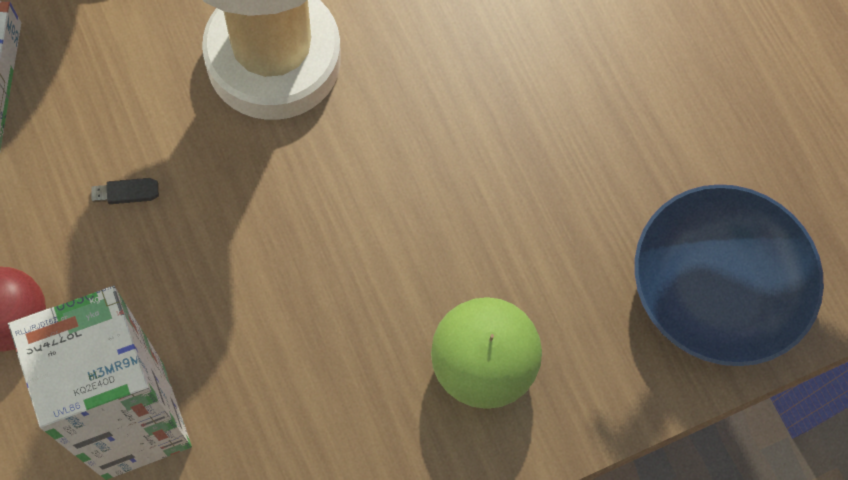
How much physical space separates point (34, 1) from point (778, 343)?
656 millimetres

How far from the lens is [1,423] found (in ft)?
3.07

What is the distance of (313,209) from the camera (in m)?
1.00

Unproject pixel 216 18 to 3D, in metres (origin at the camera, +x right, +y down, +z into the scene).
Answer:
(-0.165, -0.176, 1.015)

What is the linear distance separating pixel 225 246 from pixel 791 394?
976 mm

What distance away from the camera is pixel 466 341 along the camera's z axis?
897mm

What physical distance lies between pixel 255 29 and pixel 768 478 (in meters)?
1.11

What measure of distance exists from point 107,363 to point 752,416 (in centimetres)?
120.6

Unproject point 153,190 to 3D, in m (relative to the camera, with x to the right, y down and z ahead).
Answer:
(-0.211, -0.039, 0.993)

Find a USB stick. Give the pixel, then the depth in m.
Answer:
(126, 191), 0.992 m

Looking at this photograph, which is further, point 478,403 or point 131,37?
point 131,37

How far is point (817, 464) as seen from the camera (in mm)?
1741

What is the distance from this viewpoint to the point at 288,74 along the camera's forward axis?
39.42 inches

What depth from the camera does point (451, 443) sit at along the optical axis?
945 millimetres

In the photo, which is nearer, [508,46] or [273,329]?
[273,329]

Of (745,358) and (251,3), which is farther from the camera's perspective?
(745,358)

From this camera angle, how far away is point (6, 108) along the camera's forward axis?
3.335 ft

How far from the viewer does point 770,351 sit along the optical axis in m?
0.95
